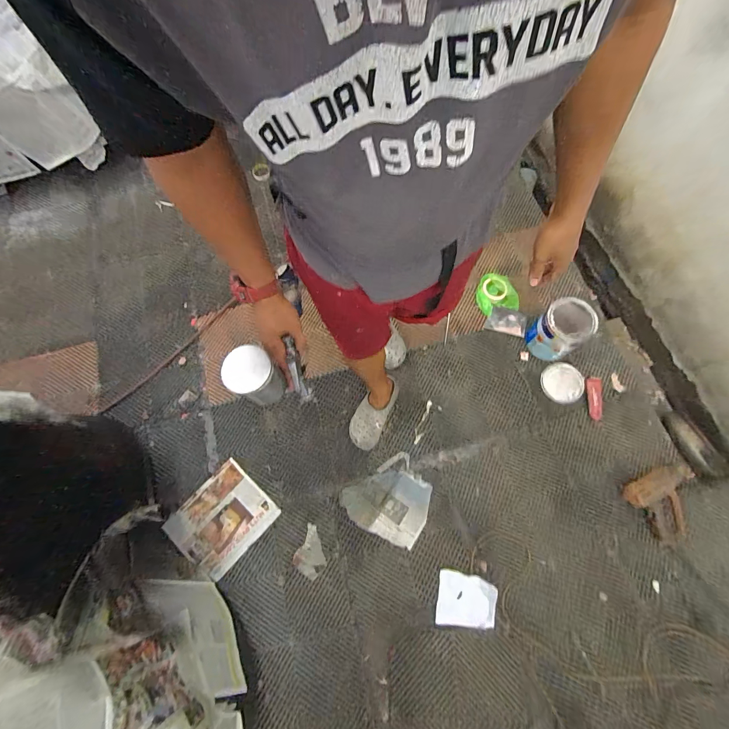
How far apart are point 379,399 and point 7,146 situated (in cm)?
178.7

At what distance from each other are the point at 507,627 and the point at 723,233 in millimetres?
1342

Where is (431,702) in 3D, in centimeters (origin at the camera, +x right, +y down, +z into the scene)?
(20.2, 101.9, 103.3)

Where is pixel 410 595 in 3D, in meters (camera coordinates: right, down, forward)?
(0.150, 0.747, 1.108)

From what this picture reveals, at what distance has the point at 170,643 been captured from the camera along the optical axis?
759mm

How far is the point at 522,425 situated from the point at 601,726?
2.918 feet

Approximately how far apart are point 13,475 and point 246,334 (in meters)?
0.88

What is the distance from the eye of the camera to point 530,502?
121.9cm

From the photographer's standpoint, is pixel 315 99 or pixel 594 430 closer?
pixel 315 99

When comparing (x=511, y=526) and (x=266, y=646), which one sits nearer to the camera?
(x=266, y=646)

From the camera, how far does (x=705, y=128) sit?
999 mm

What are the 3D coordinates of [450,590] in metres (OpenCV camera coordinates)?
(0.277, 0.732, 1.109)

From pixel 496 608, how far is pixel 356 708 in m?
0.51

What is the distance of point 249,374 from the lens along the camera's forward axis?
534 millimetres

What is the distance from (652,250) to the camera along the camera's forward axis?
1.22 metres

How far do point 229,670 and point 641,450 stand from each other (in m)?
1.45

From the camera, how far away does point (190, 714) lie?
2.188 feet

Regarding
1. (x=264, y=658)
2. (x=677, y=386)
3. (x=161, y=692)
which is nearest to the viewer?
(x=161, y=692)

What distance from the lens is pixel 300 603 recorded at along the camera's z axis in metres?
1.11

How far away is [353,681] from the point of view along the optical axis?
1033 millimetres

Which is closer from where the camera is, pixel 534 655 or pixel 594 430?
pixel 534 655

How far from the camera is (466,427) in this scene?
4.248 feet

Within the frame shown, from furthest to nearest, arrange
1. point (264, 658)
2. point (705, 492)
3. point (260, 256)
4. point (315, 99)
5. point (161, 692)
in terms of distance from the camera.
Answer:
point (705, 492) → point (264, 658) → point (161, 692) → point (260, 256) → point (315, 99)
